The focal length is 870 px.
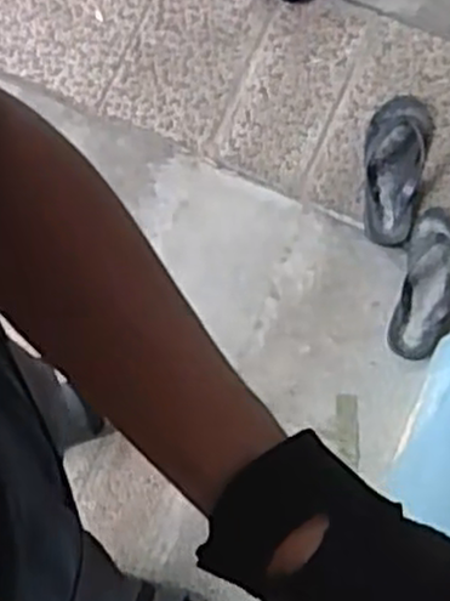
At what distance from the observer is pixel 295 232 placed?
1641 millimetres

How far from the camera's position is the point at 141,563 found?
4.920 ft

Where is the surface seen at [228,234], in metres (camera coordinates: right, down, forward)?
(0.007, -0.121, 1.627)

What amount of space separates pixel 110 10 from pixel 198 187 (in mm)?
415

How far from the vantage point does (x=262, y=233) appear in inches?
64.25

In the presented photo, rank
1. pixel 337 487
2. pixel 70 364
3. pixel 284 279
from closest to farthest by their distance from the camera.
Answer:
pixel 337 487, pixel 70 364, pixel 284 279

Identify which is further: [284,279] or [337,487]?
[284,279]

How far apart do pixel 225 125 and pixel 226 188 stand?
132 mm

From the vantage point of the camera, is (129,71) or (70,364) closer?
(70,364)

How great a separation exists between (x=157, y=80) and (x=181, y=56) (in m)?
0.070

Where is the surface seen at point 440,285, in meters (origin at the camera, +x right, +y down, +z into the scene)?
(0.398, -0.025, 1.606)

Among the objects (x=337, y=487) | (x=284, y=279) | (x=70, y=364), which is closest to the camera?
(x=337, y=487)

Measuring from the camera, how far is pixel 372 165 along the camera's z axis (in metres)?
1.663

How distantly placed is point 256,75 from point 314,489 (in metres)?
1.440

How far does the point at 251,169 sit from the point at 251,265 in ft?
0.626

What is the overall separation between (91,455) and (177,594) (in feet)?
0.948

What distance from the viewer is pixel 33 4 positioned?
69.11 inches

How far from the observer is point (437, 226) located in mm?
1634

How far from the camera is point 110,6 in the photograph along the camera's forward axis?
5.734 feet

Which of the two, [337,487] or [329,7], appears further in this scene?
[329,7]

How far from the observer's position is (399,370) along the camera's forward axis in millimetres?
1595

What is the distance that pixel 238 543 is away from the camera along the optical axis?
0.396 meters

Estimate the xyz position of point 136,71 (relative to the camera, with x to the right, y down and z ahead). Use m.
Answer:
(-0.175, -0.450, 1.732)
